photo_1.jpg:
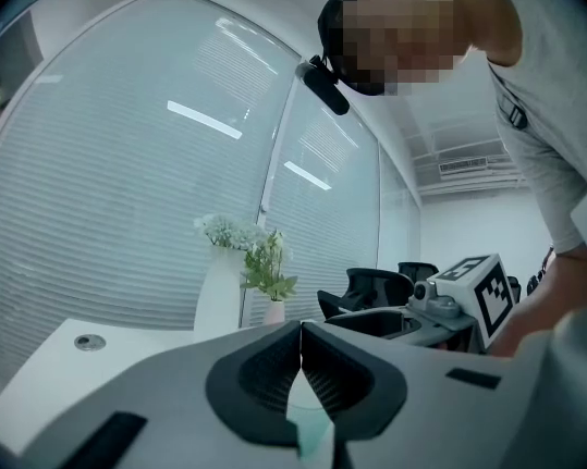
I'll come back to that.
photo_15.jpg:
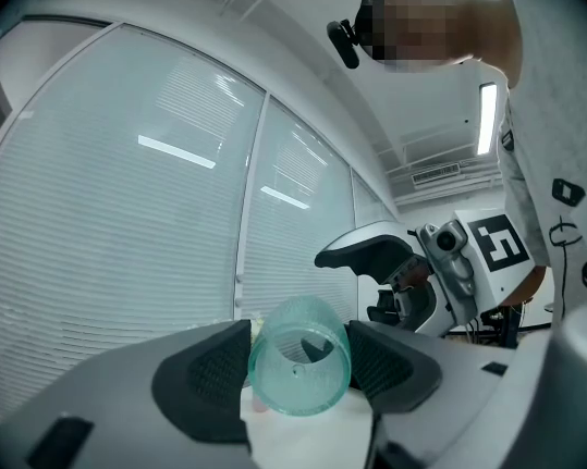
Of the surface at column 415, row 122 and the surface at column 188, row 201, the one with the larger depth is the surface at column 415, row 122.
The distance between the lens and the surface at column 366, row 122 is 229.5 centimeters.
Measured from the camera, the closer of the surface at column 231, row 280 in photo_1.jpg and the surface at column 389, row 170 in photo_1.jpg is the surface at column 231, row 280 in photo_1.jpg.
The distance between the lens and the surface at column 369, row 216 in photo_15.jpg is 189.5 centimeters.
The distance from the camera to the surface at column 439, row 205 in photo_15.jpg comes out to 283.4 centimeters.
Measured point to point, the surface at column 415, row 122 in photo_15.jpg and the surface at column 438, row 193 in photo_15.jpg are 150.1 centimeters apart.
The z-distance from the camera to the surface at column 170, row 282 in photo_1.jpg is 43.9 centimeters.
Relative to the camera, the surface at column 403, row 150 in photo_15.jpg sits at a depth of 252.7 centimeters.
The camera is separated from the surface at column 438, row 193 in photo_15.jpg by 259.3 centimeters.
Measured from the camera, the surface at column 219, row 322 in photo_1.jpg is 27.8 centimeters away.
